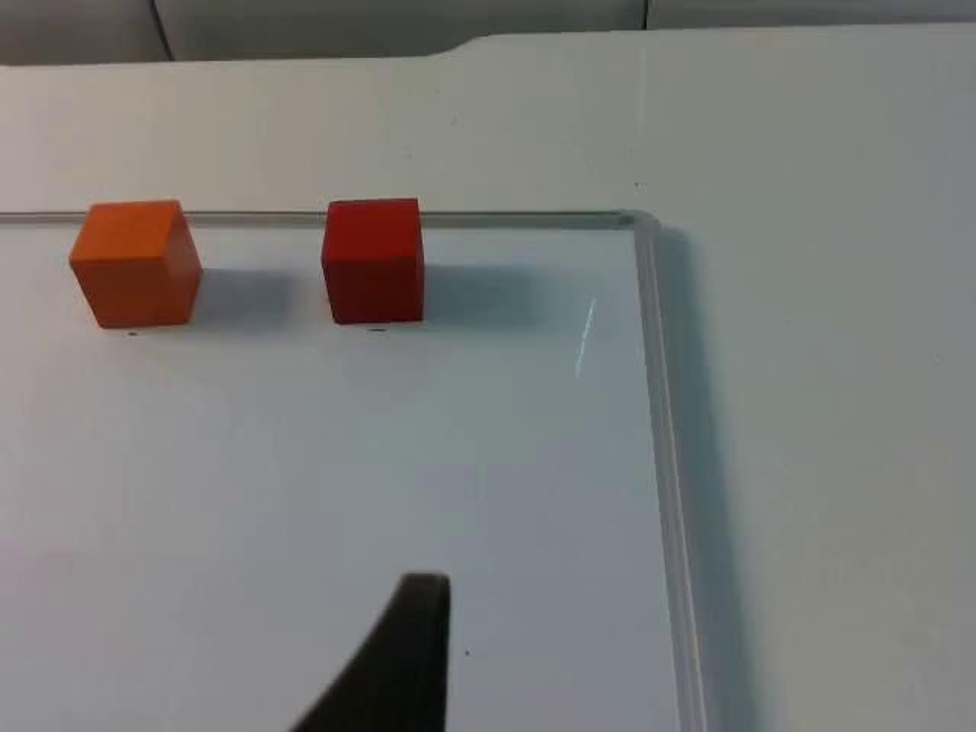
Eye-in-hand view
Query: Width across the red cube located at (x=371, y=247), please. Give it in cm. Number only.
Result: 5.2
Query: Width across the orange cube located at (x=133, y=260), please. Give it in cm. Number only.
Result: 7.1
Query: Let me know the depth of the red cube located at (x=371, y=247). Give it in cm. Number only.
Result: 48.7
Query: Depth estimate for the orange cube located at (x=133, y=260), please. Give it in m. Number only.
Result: 0.486
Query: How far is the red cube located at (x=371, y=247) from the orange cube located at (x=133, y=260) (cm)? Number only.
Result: 12.3
